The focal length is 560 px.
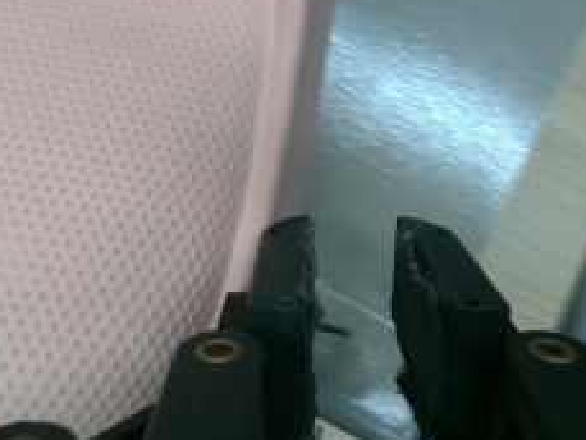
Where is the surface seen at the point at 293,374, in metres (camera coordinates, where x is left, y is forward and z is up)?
(0.000, 0.083, -0.023)

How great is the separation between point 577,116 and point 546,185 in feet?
0.158

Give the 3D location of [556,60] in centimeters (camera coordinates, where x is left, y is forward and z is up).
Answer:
(-16.1, 33.6, 9.7)

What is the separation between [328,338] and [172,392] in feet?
0.794

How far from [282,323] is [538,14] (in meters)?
0.331

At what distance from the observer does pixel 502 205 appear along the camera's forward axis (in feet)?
1.052

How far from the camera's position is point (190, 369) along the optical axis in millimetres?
71

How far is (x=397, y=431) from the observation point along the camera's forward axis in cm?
30.1

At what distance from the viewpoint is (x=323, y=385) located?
0.300 meters

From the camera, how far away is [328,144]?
0.319m

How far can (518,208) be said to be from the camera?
0.321 m

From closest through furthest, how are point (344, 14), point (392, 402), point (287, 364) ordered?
point (287, 364) → point (392, 402) → point (344, 14)

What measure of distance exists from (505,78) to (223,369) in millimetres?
312

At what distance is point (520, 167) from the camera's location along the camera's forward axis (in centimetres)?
32.5

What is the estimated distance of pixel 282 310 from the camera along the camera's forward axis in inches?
3.23

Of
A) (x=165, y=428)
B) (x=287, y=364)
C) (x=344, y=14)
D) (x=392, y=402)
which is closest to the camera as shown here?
(x=165, y=428)

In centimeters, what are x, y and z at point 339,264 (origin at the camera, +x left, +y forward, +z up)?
(-2.6, 30.9, -2.5)

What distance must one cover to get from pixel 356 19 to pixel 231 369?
298 millimetres

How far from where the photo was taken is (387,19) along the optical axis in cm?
33.2

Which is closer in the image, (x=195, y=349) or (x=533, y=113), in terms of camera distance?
(x=195, y=349)

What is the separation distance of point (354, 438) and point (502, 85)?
0.222m

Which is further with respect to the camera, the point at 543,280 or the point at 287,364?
the point at 543,280
